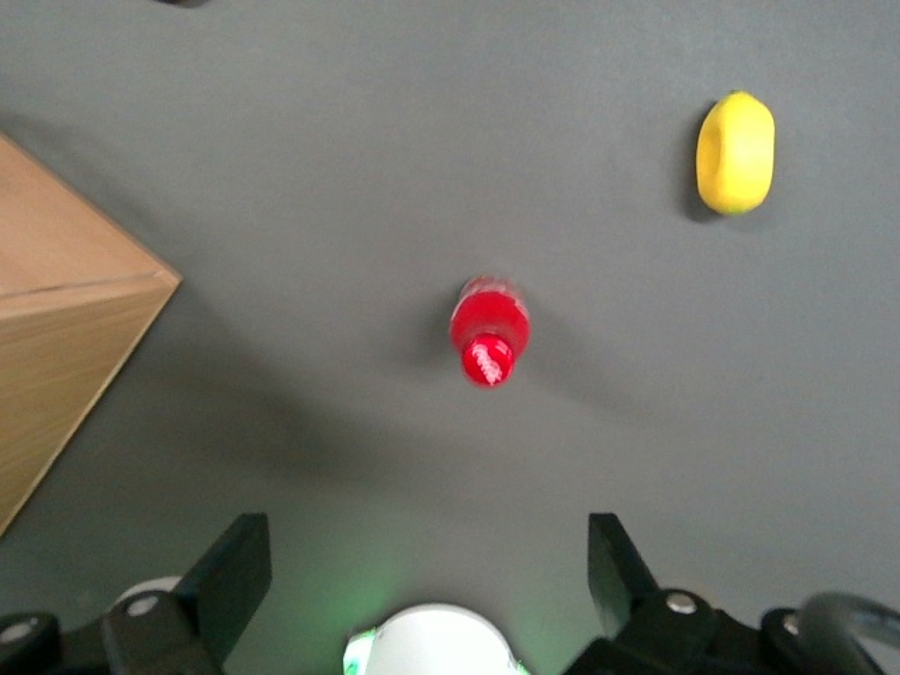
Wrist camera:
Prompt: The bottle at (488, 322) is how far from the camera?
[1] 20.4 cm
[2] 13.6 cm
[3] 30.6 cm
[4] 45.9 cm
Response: [3] 30.6 cm

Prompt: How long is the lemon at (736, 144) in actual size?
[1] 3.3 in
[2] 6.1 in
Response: [1] 3.3 in

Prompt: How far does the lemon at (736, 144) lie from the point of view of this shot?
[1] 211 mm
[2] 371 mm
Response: [2] 371 mm

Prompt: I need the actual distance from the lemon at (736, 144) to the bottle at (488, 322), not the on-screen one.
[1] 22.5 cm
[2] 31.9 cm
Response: [1] 22.5 cm

